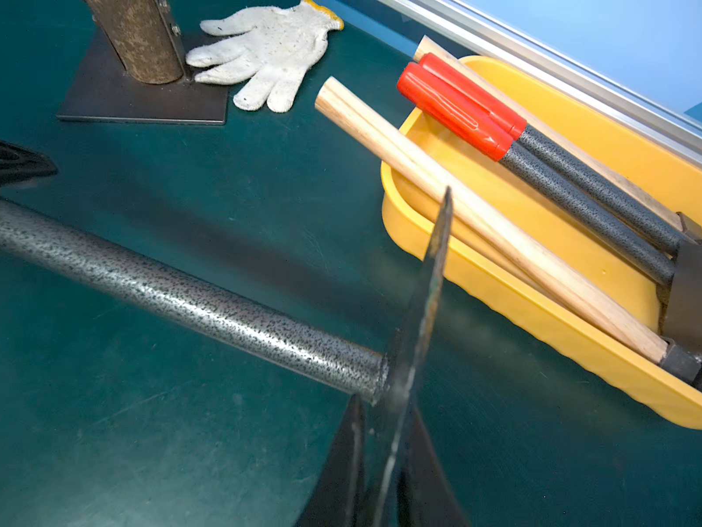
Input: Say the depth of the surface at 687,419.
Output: 20.5 cm
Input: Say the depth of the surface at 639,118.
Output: 31.3 cm
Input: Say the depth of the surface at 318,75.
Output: 39.0 cm
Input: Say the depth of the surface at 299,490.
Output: 19.9 cm
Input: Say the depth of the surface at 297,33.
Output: 41.6 cm
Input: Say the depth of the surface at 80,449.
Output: 19.6 cm
